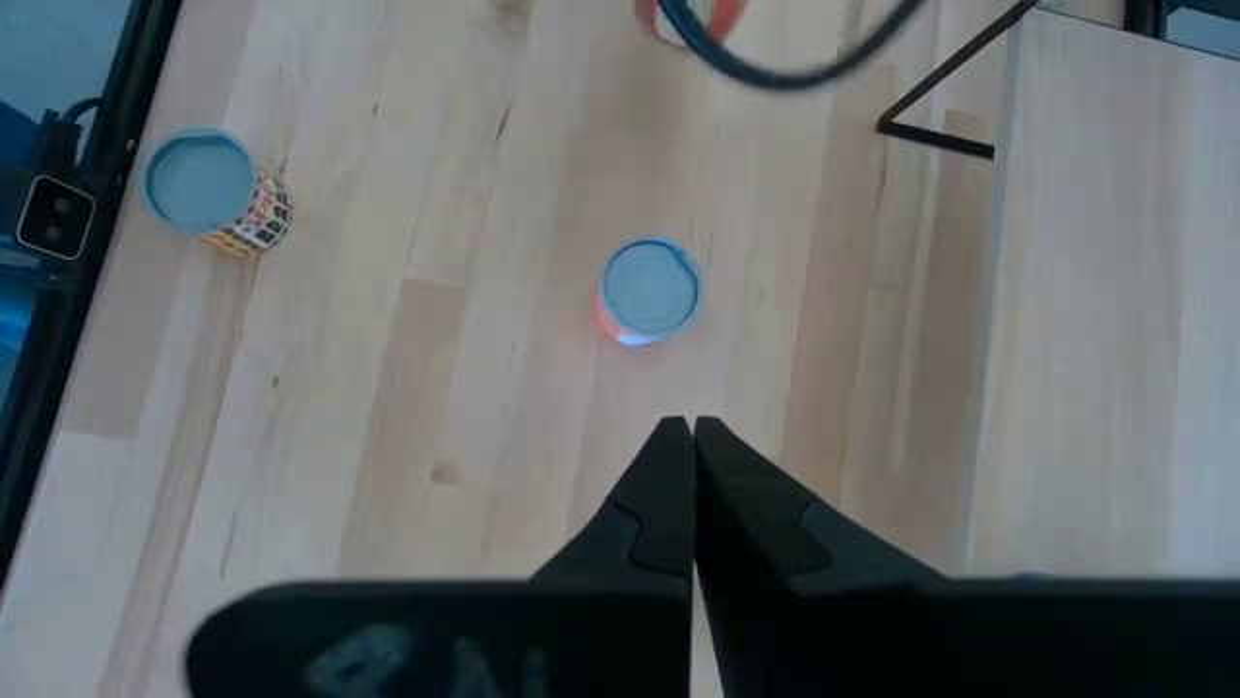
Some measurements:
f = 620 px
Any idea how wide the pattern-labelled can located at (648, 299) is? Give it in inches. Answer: 2.6in
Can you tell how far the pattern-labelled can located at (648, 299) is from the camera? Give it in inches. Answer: 15.5in
